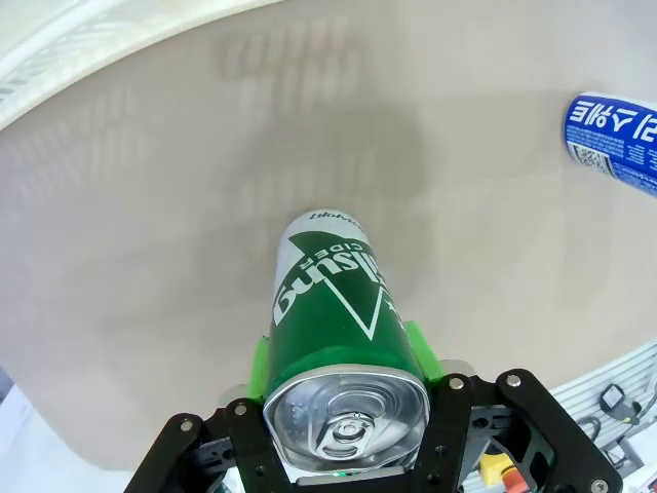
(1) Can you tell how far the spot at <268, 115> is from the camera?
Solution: 19.2 cm
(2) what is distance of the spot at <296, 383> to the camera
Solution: 10.1 cm
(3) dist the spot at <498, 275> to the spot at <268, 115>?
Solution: 18.6 cm
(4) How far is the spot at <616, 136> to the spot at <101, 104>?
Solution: 29.3 cm
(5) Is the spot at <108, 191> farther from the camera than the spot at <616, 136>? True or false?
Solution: true
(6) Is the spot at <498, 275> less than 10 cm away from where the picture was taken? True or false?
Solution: false
